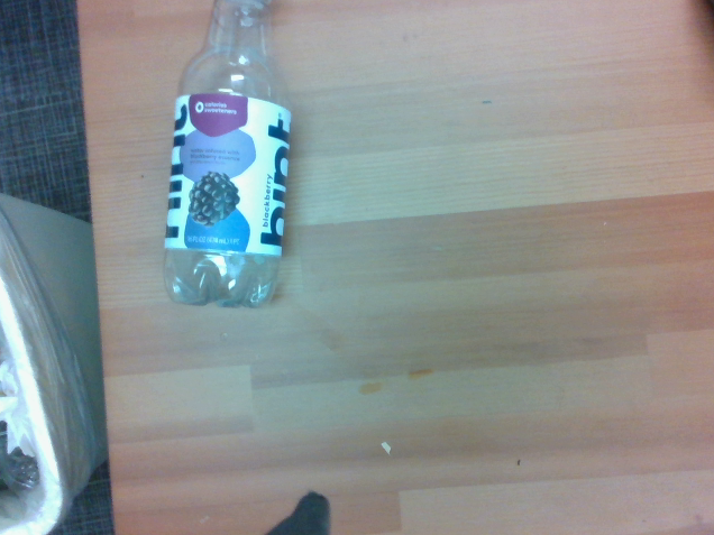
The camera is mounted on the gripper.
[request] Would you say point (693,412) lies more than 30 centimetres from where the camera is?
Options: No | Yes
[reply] Yes
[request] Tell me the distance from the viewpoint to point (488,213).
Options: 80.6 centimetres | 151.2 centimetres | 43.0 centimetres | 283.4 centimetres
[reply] 43.0 centimetres
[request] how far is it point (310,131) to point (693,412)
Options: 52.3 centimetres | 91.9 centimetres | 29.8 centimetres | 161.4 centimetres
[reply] 29.8 centimetres
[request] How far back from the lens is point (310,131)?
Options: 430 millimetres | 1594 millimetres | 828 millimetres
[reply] 430 millimetres
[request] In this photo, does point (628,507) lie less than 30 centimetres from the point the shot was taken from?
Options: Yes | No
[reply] No
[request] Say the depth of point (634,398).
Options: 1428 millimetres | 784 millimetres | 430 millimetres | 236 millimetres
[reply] 430 millimetres
